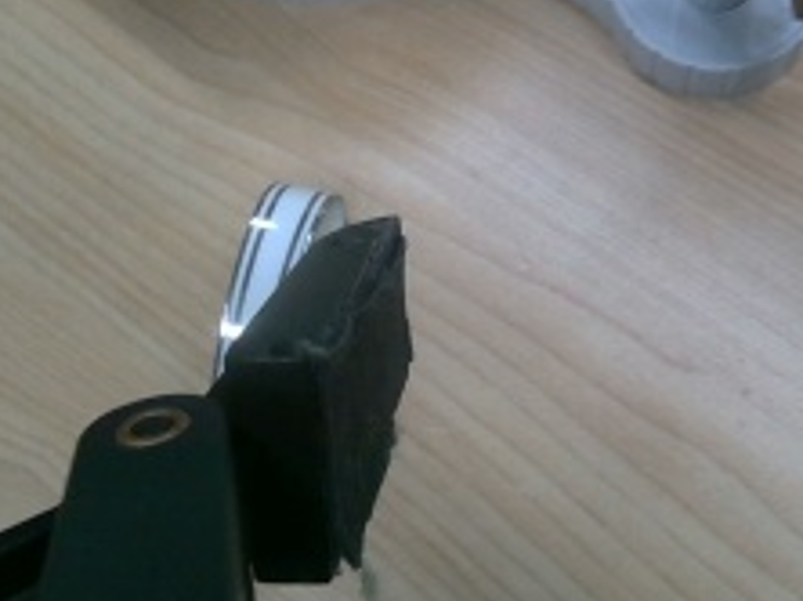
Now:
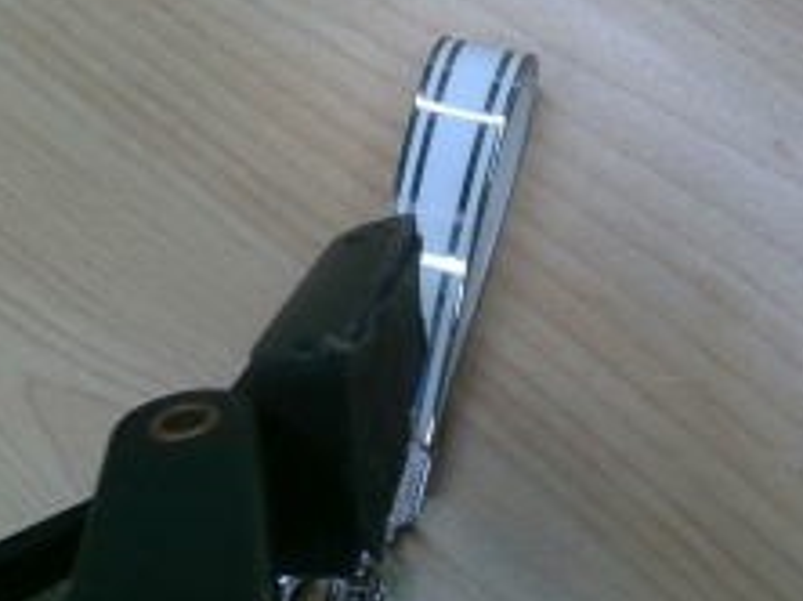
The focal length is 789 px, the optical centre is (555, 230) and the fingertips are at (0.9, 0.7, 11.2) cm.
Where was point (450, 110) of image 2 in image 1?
[273, 226]
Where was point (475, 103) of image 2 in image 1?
[292, 223]
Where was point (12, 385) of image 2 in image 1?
out of view
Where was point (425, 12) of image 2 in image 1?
[272, 167]
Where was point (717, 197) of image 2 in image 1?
[478, 295]
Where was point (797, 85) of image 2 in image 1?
[534, 213]
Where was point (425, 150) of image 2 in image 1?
[253, 259]
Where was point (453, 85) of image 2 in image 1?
[278, 212]
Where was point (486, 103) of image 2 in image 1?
[299, 222]
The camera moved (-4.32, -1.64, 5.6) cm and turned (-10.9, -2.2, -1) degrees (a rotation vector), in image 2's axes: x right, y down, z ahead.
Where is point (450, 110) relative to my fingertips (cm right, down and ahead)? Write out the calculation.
Same point in image 1: (273, 226)
Lens distortion: small
With the camera's turn undone = (273, 226) rotated by (10.9, 2.2, 1) degrees = (303, 70)
Disparity in x = 303 − 450 = -147 px
Pixels from centre = 303 − 555 = -252 px
Depth = (focal length × move right − pixels from centre × move ahead) ÷ disparity = (789 × (-4.32) − (-252) × 5.6) ÷ (-147) = (-3408.48 − (-1411.2)) ÷ (-147) = -1997.28 ÷ (-147) = 13.6 cm
Right of the camera = (x − centre x) × depth ÷ focal length = (450 − 555) × 13.6 ÷ 789 = -1.8 cm
Down from the camera = (y − centre y) × depth ÷ focal length = (110 − 230) × 13.6 ÷ 789 = -2.1 cm
Offset = (right, down, depth) − fingertips = (-1.8, -2.1, 13.6) − (0.9, 0.7, 11.2) = (-2.7, -2.8, 2.4) cm
Between the fingers? no
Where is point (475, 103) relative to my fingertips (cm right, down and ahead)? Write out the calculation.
Same point in image 1: (292, 223)
Lens distortion: small
With the camera's turn undone = (292, 223) rotated by (10.9, 2.2, 1) degrees = (322, 67)
Disparity in x = 322 − 475 = -153 px
Pixels from centre = 322 − 555 = -233 px
Depth = (focal length × move right − pixels from centre × move ahead) ÷ disparity = (789 × (-4.32) − (-233) × 5.6) ÷ (-153) = (-3408.48 − (-1304.8)) ÷ (-153) = -2103.68 ÷ (-153) = 13.7 cm
Right of the camera = (x − centre x) × depth ÷ focal length = (475 − 555) × 13.7 ÷ 789 = -1.4 cm
Down from the camera = (y − centre y) × depth ÷ focal length = (103 − 230) × 13.7 ÷ 789 = -2.2 cm
Offset = (right, down, depth) − fingertips = (-1.4, -2.2, 13.7) − (0.9, 0.7, 11.2) = (-2.3, -2.9, 2.5) cm
Between the fingers? no
